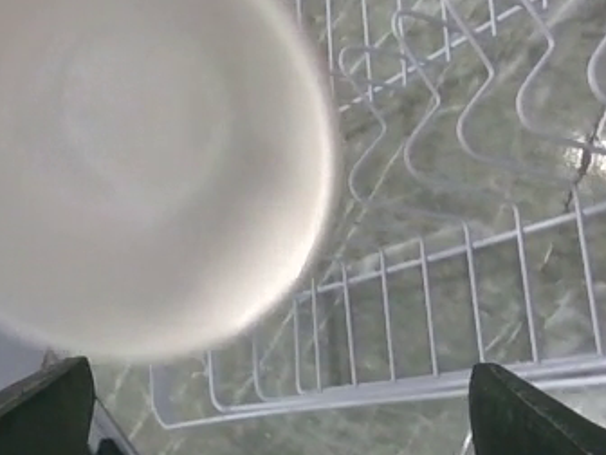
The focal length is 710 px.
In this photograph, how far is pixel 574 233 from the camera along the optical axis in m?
0.34

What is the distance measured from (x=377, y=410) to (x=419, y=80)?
0.20 m

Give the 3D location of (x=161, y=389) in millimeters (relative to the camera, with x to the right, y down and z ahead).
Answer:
(-125, 142, 614)

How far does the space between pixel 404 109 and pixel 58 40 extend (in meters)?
0.28

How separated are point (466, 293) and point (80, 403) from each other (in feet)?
0.90

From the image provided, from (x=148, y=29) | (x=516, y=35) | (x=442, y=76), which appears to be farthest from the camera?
(x=442, y=76)

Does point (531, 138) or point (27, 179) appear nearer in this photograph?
point (27, 179)

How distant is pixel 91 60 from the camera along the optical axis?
186 millimetres

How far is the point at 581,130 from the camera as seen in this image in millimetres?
344

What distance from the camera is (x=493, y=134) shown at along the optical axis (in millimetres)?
384

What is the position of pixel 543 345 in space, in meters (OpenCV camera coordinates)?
(0.116, 0.057, 0.340)

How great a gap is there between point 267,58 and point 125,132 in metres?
0.05

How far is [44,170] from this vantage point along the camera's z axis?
19.6cm

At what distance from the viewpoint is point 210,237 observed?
7.71 inches

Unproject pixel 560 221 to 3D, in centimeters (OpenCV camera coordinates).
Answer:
(12.4, -0.3, 34.4)

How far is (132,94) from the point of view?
190mm

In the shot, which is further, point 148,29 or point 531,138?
point 531,138

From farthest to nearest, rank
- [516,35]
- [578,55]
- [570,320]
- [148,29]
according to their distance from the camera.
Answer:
1. [516,35]
2. [578,55]
3. [570,320]
4. [148,29]

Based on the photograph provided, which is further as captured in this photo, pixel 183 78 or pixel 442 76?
pixel 442 76

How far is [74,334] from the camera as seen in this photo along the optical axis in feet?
0.63

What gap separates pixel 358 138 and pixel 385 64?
0.05 meters

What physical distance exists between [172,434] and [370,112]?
0.32 meters

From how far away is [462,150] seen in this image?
398 mm
